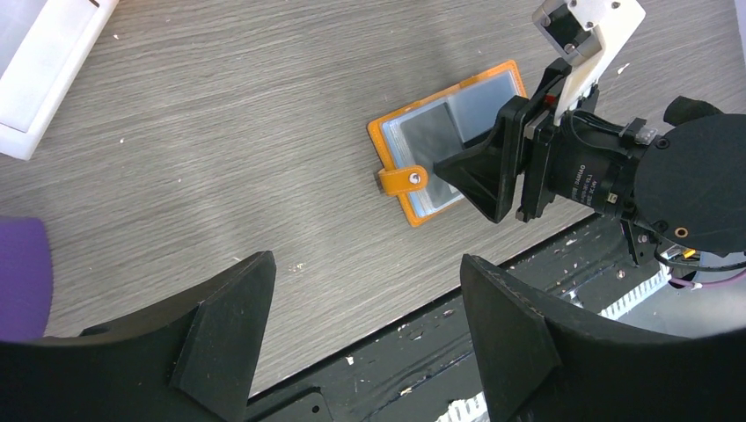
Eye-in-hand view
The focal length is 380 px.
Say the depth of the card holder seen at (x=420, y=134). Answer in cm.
about 35.7cm

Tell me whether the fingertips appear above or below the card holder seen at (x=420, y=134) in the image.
below

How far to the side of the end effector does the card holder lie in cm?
4.9cm to the right

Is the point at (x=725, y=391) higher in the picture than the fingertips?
no

